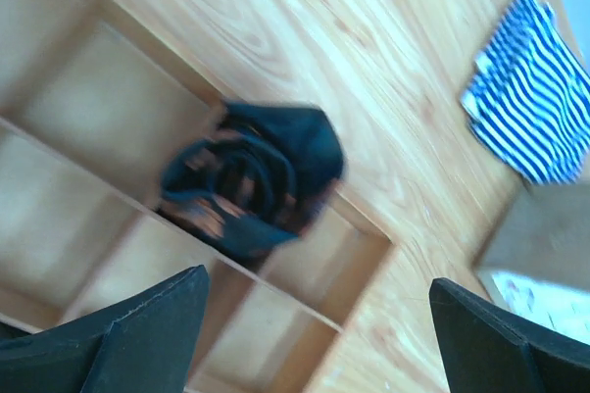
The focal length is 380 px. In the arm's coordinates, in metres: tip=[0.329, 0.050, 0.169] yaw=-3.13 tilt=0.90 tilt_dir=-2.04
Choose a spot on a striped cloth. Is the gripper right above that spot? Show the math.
Striped cloth: pixel (530, 101)
Going straight down, the gripper lands at: (241, 247)
Error right in the picture ≈ 0.325 m
Error up in the picture ≈ 0.135 m
Picture right, in the arm's axes = (cos(yaw), sin(yaw)) = (cos(-3.13), sin(-3.13)) = (-1.000, -0.012)
Picture up, in the arm's axes = (-sin(yaw), cos(yaw)) = (0.012, -1.000)
Move = error right * picture right + error up * picture up = 0.325 * (-1.000, -0.012) + 0.135 * (0.012, -1.000) = (-0.323, -0.139) m
Target = tip + move = (0.329, 0.050) + (-0.323, -0.139) = (0.006, -0.089) m
Length of the move = sqrt((-0.323)^2 + (-0.139)^2) = 0.352 m
Lined up (within 0.02 m)? 0.352 >= 0.02, so no
